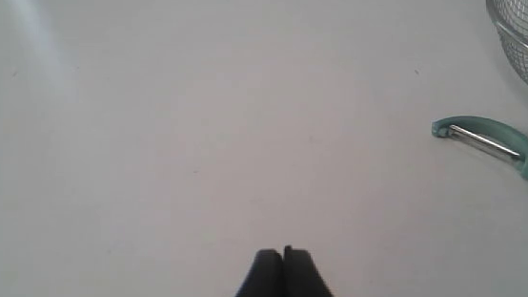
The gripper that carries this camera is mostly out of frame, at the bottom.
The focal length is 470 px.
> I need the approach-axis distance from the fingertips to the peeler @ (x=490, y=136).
Projected onto the approach axis, the distance from the fingertips to the peeler @ (x=490, y=136) comes to 0.215 meters.
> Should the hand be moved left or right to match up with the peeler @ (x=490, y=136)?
To reach the peeler @ (x=490, y=136), the hand has to go right.
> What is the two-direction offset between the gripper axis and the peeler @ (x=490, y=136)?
Aligning the claw with the peeler @ (x=490, y=136) in the gripper's own frame takes 0.149 meters right and 0.030 meters down.
